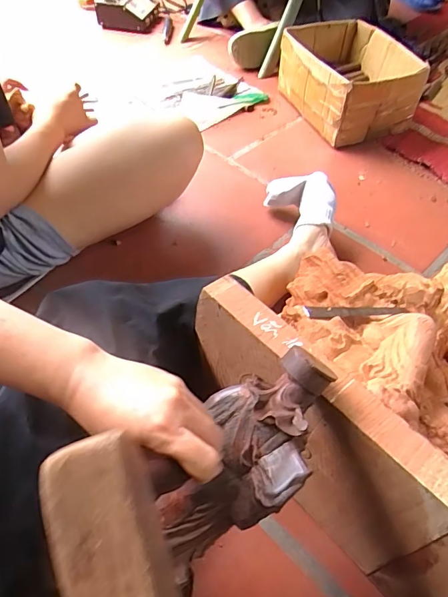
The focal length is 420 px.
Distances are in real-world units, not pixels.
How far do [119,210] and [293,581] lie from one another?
572 mm

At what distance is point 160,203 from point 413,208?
54.3cm

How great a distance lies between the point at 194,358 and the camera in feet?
1.88

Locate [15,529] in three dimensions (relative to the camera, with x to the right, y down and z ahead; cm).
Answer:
(-16.6, 18.3, 33.7)

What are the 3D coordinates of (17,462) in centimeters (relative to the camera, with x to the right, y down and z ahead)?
(-17.6, 13.9, 36.0)

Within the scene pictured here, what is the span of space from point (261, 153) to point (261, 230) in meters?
0.26

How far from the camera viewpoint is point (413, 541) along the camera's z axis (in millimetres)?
394

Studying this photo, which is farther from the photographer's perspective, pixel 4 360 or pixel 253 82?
pixel 253 82

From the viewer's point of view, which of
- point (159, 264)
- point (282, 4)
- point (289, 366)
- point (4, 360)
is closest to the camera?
point (4, 360)

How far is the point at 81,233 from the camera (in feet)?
2.34

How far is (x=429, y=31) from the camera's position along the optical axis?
1.41 metres

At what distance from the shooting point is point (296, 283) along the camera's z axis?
23.34 inches

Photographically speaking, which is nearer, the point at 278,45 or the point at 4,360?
the point at 4,360

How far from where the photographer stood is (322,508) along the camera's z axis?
1.647 ft

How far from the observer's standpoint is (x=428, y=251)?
83.5 centimetres

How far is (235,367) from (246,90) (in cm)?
96.6

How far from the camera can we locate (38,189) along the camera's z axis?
0.69 m

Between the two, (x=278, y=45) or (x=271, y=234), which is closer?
(x=271, y=234)

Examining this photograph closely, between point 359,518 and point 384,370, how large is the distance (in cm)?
15.8

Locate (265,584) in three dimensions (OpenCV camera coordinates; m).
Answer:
(0.049, 0.337, 0.501)

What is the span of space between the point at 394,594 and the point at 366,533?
0.293ft

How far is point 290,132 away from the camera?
107.9 centimetres

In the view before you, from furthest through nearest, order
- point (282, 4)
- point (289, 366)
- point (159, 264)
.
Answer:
point (282, 4) → point (159, 264) → point (289, 366)
